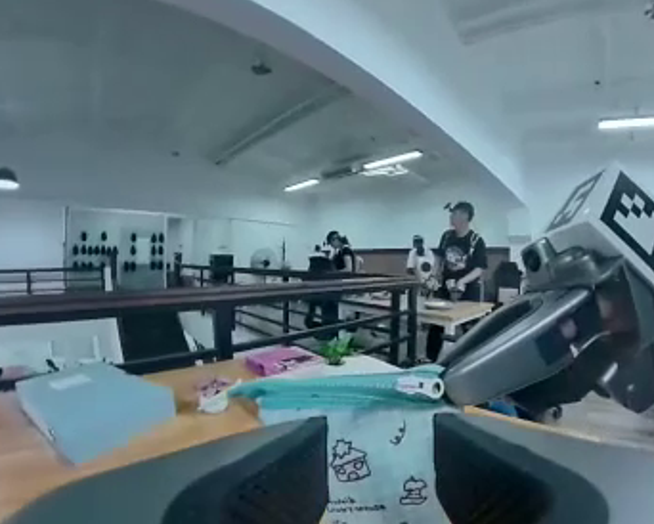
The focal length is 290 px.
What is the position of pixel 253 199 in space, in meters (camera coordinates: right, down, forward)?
(-1.516, -1.269, 5.891)

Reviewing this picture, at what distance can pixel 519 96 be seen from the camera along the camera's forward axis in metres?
3.07

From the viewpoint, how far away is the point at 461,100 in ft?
7.59

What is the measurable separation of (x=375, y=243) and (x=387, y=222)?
1.592 feet

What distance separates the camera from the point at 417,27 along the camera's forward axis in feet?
5.97

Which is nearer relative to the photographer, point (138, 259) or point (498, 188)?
point (498, 188)

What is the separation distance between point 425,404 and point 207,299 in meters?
0.95

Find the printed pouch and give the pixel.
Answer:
(383, 490)

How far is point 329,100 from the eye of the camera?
3.58 metres

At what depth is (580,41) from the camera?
1.85 metres

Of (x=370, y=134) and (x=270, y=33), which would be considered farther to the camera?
(x=370, y=134)

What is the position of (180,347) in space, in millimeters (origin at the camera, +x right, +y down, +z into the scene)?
(-2549, 1429, 4717)

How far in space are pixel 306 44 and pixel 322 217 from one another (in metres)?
4.81

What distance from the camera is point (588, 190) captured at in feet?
0.48

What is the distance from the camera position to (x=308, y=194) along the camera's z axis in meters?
6.00

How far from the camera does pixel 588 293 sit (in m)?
0.12

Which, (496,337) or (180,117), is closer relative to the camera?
(496,337)

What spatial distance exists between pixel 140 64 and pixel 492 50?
399.8 cm
